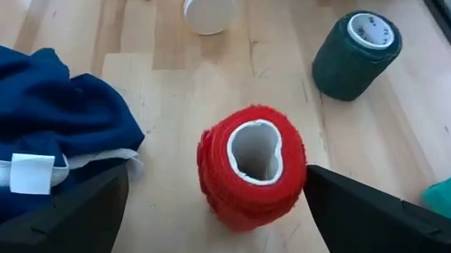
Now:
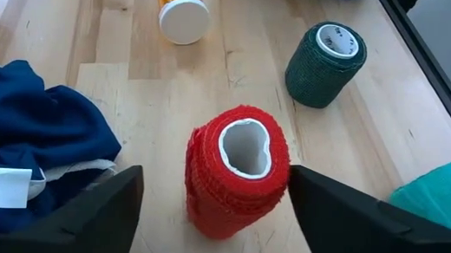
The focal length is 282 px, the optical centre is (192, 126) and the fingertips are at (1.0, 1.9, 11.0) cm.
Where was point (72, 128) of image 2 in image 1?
[96, 117]
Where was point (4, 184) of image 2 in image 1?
[28, 170]
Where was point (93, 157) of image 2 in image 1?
[116, 146]
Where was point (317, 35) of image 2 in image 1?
[348, 24]
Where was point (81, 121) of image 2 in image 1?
[106, 111]
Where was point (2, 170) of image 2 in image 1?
[25, 156]
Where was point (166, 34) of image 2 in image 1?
[191, 24]
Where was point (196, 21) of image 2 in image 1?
[221, 11]
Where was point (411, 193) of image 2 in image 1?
[447, 191]
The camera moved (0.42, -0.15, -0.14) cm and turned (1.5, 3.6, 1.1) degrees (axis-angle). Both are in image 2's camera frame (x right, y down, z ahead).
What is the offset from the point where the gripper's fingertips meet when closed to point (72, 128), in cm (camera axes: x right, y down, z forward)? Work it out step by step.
Same point in image 1: (96, 117)
Lens distortion: small
Corrected for the turn = (96, 117) rotated by (-1.5, -3.6, -1.1) degrees = (76, 126)
Shift in x = 76 − 72 = 4 px, too small to triangulate
Depth ≈ 16.0 cm
Right of the camera = (x − centre x) × depth ÷ focal length = (72 − 192) × 16.0 ÷ 282 = -6.8 cm
Down from the camera = (y − centre y) × depth ÷ focal length = (128 − 126) × 16.0 ÷ 282 = 0.1 cm
From the fingertips = (right, down, depth) − fingertips = (-6.8, 0.1, 16.0) − (1.0, 1.9, 11.0) = (-7.8, -1.8, 5.0) cm
Between the fingers? no
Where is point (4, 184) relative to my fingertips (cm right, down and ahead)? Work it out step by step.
Same point in image 1: (28, 170)
Lens distortion: small
Corrected for the turn = (28, 170) rotated by (-1.5, -3.6, -1.1) degrees = (4, 183)
Shift in y = 183 − 184 = -1 px, too small to triangulate
Depth ≈ 11.0 cm
Right of the camera = (x − centre x) × depth ÷ focal length = (4 − 192) × 11.0 ÷ 282 = -7.3 cm
Down from the camera = (y − centre y) × depth ÷ focal length = (184 − 126) × 11.0 ÷ 282 = 2.3 cm
From the fingertips = (right, down, depth) − fingertips = (-7.3, 2.3, 11.0) − (1.0, 1.9, 11.0) = (-8.3, 0.4, 0.0) cm
Between the fingers? no
